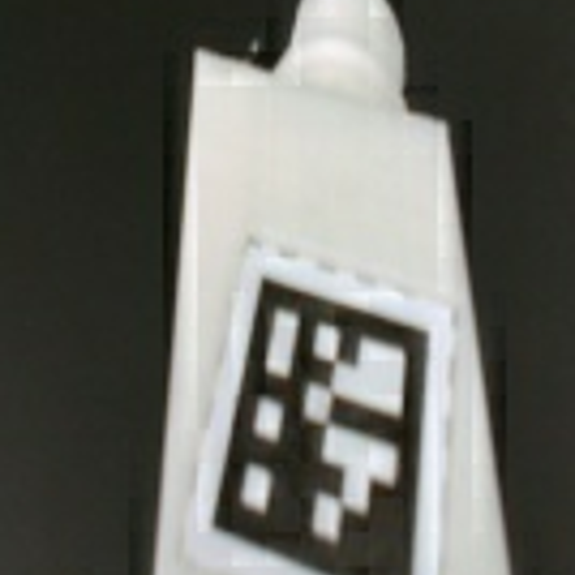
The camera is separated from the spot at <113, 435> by 16.7cm.
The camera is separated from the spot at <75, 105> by 19.7cm.
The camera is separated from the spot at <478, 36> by 17.9cm.
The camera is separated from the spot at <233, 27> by 19.4cm.
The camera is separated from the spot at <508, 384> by 15.4cm.
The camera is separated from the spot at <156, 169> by 18.6cm.
